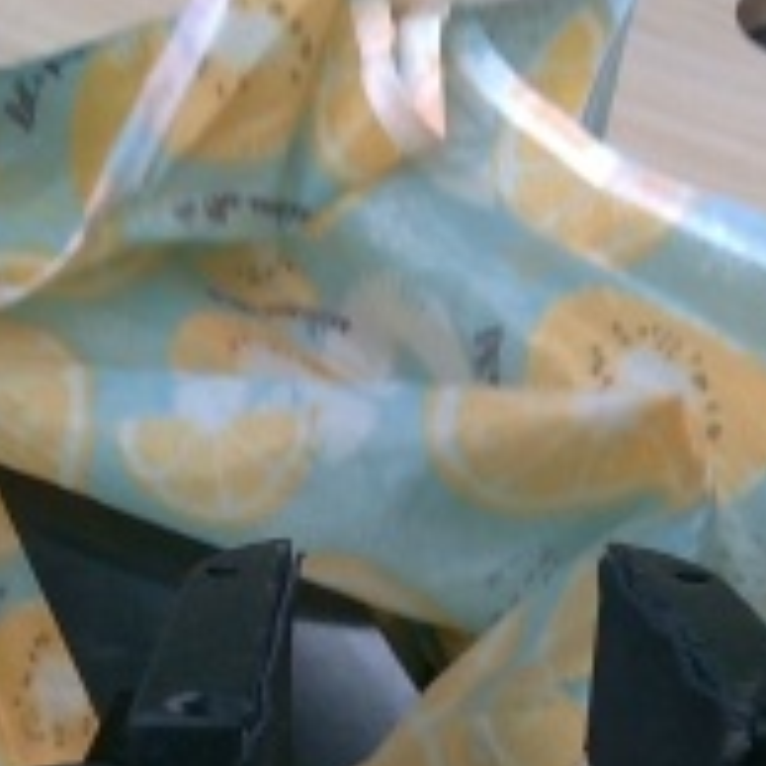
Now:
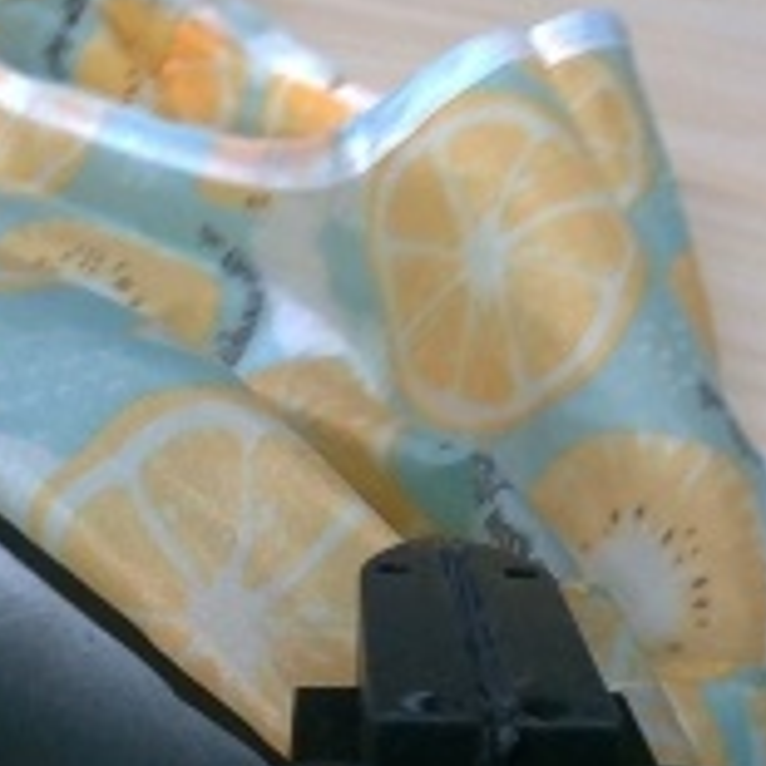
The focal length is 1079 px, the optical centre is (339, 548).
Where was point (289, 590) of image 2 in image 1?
hidden
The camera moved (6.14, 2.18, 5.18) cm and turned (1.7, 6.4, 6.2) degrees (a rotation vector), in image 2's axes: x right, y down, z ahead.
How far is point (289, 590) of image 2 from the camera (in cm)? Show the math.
In image 1: hidden, so can't triangulate
Depth: about 12.9 cm
